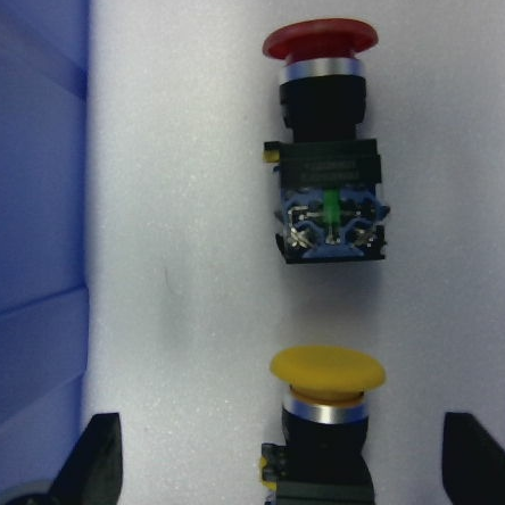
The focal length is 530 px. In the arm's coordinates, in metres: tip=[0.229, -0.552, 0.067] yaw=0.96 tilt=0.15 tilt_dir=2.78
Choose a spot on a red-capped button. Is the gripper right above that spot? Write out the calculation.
Red-capped button: pixel (328, 38)
Going straight down, the gripper lands at: (285, 407)
Offset right in the image ≈ 0.015 m
Offset up in the image ≈ 0.119 m
Image right, in the arm's axes = (cos(yaw), sin(yaw)) = (cos(0.96), sin(0.96)) = (0.574, 0.819)
Image up, in the arm's axes = (-sin(yaw), cos(yaw)) = (-0.819, 0.574)
Move = offset right × image right + offset up × image up = 0.015 × (0.574, 0.819) + 0.119 × (-0.819, 0.574) = (-0.089, 0.081) m
Target = tip + move = (0.229, -0.552) + (-0.089, 0.081) = (0.140, -0.471) m
Length of the move = √((-0.089)² + 0.081²) = 0.120 m
Lined up (within 0.02 m)? 0.120 ≥ 0.02, so no
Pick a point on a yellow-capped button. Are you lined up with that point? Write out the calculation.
Yellow-capped button: pixel (323, 373)
Going straight down, the gripper lands at: (285, 407)
Offset right in the image ≈ 0.013 m
Offset up in the image ≈ 0.011 m
Image right, in the arm's axes = (cos(yaw), sin(yaw)) = (cos(0.96), sin(0.96)) = (0.574, 0.819)
Image up, in the arm's axes = (-sin(yaw), cos(yaw)) = (-0.819, 0.574)
Move = offset right × image right + offset up × image up = 0.013 × (0.574, 0.819) + 0.011 × (-0.819, 0.574) = (-0.002, 0.017) m
Target = tip + move = (0.229, -0.552) + (-0.002, 0.017) = (0.227, -0.535) m
Length of the move = √((-0.002)² + 0.017²) = 0.017 m
Lined up (within 0.02 m)? 0.017 < 0.02, so yes
